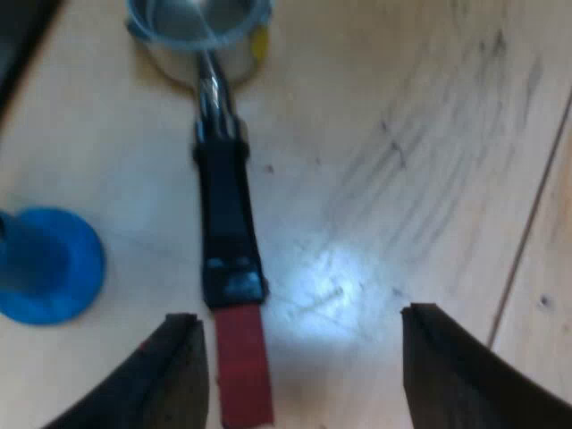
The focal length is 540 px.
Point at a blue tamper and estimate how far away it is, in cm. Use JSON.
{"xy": [45, 268], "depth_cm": 21.1}
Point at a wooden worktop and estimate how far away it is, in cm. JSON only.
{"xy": [402, 134], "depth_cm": 26.4}
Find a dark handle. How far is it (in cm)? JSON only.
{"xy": [229, 214], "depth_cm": 23.2}
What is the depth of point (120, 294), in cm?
24.4
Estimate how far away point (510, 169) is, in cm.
26.3
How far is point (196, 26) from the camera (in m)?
0.26
